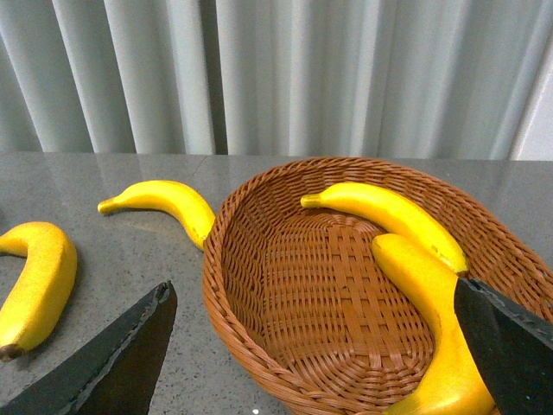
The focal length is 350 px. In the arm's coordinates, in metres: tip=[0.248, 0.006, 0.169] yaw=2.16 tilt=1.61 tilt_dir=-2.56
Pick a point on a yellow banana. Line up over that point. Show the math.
Yellow banana: at (452, 388)
Going straight down, the gripper lands: below the picture
Error right in the picture ≈ 0.085 m
Error up in the picture ≈ 0.042 m
Picture right, in the arm's axes = (cos(yaw), sin(yaw)) = (cos(2.16), sin(2.16)) = (-0.556, 0.831)
Picture up, in the arm's axes = (-sin(yaw), cos(yaw)) = (-0.831, -0.556)
Move = error right × picture right + error up × picture up = 0.085 × (-0.556, 0.831) + 0.042 × (-0.831, -0.556) = (-0.082, 0.047) m
New position = tip + move = (0.248, 0.006) + (-0.082, 0.047) = (0.166, 0.053) m
Length of the move = √((-0.082)² + 0.047²) = 0.095 m
Lined up to begin with (within 0.02 m)? 0.095 ≥ 0.02, so no
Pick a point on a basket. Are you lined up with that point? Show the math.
Basket: at (304, 309)
Going straight down, the gripper lands: below the picture
Error right in the picture ≈ 0.011 m
Error up in the picture ≈ 0.141 m
Picture right, in the arm's axes = (cos(yaw), sin(yaw)) = (cos(2.16), sin(2.16)) = (-0.556, 0.831)
Picture up, in the arm's axes = (-sin(yaw), cos(yaw)) = (-0.831, -0.556)
Move = error right × picture right + error up × picture up = 0.011 × (-0.556, 0.831) + 0.141 × (-0.831, -0.556) = (-0.123, -0.069) m
New position = tip + move = (0.248, 0.006) + (-0.123, -0.069) = (0.125, -0.063) m
Length of the move = √((-0.123)² + (-0.069)²) = 0.141 m
Lined up (within 0.02 m)? 0.141 ≥ 0.02, so no
